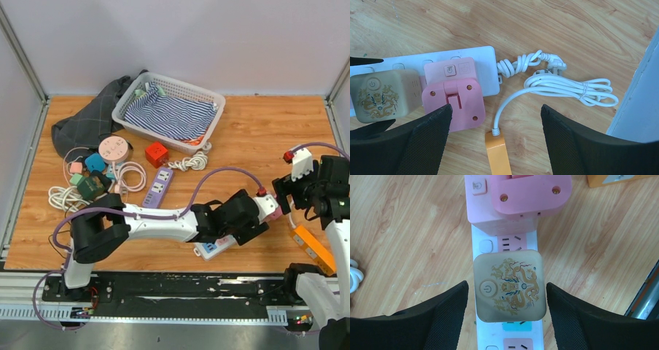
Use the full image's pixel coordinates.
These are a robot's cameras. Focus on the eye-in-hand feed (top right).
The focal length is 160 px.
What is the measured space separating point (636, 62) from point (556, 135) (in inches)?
13.12

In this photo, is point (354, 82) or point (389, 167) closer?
point (389, 167)

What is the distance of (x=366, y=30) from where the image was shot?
24.9 cm

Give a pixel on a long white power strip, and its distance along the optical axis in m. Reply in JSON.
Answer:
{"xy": [483, 62], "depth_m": 0.249}

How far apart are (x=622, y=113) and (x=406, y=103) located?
1.306 ft

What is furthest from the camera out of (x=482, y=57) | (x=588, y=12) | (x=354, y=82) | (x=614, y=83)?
(x=614, y=83)

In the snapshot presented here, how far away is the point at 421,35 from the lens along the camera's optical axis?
0.859ft

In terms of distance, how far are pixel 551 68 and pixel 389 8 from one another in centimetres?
28.4

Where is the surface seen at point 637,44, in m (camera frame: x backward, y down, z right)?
(-0.324, -0.087, 0.267)

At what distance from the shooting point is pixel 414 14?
257mm

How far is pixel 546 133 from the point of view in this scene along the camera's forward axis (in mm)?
132

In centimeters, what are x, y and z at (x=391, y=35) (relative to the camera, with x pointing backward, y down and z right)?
(-25.5, -8.4, -18.3)

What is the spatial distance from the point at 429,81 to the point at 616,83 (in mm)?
343

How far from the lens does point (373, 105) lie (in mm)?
178

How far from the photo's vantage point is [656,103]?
0.318 m

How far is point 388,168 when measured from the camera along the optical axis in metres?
0.067

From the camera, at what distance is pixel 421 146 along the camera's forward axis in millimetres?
92

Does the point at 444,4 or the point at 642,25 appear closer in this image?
the point at 444,4
